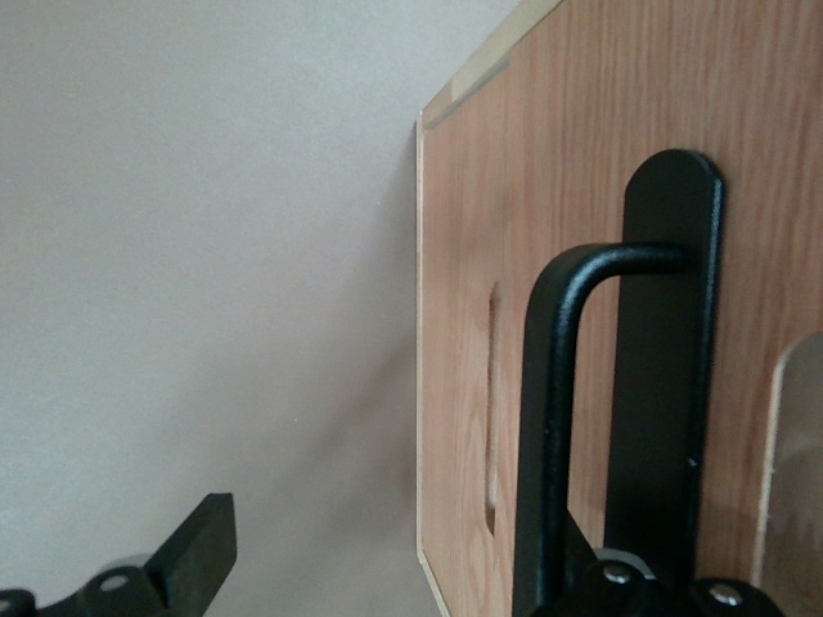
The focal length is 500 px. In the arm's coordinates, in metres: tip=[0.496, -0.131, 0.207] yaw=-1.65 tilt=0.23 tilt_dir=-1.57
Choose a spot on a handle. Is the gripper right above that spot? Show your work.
Handle: pixel (553, 411)
Going straight down, the gripper lands at: (332, 351)
Error right in the image ≈ 0.028 m
Error up in the image ≈ 0.040 m (measured parallel to the ground, though from here the point appears below the landing spot)
Image right, in the arm's axes = (cos(yaw), sin(yaw)) = (cos(-1.65), sin(-1.65)) = (-0.079, -0.997)
Image up, in the arm's axes = (-sin(yaw), cos(yaw)) = (0.997, -0.079)
Move = error right * image right + error up * image up = 0.028 * (-0.079, -0.997) + 0.040 * (0.997, -0.079) = (0.038, -0.031) m
Goal = tip + move = (0.496, -0.131) + (0.038, -0.031) = (0.534, -0.162) m
Length of the move = sqrt(0.038^2 + (-0.031)^2) = 0.049 m
Lined up (within 0.02 m)? 0.049 >= 0.02, so no
